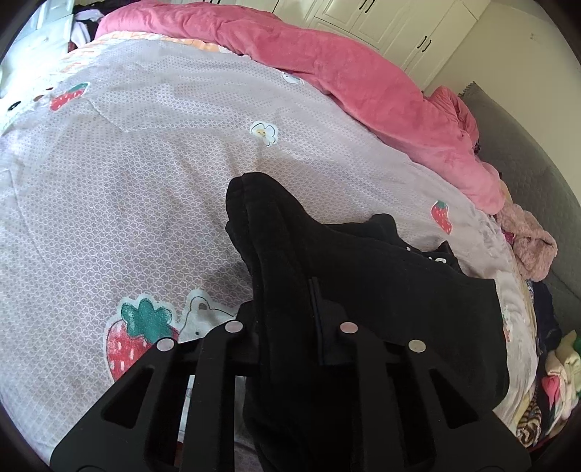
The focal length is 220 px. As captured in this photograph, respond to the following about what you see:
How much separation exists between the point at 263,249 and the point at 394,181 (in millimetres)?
262

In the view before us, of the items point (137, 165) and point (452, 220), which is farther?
point (452, 220)

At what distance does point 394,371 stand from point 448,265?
0.742ft

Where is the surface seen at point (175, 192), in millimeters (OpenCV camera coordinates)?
(-84, -29, 147)

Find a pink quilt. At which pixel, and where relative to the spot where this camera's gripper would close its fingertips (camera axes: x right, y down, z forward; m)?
(345, 84), offset (0.108, -0.322, 0.228)

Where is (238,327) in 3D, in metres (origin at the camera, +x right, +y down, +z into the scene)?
(-0.020, 0.036, 0.078)

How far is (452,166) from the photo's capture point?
0.37 metres

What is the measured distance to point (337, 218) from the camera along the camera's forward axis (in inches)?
8.07

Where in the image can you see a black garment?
(363, 276)

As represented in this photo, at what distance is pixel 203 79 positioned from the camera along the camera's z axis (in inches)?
9.14

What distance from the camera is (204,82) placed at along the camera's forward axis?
22.9cm

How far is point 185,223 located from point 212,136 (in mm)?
95

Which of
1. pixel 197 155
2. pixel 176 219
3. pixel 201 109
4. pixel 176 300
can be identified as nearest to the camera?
pixel 176 300

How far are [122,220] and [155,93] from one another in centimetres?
17.2

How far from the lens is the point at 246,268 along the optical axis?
0.15 metres

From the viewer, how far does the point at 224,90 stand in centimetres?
23.6

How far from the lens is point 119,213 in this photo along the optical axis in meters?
0.12

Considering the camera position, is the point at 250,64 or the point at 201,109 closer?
the point at 201,109

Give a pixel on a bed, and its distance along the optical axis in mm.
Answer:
(127, 189), 129 mm

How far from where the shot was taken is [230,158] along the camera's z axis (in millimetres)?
184
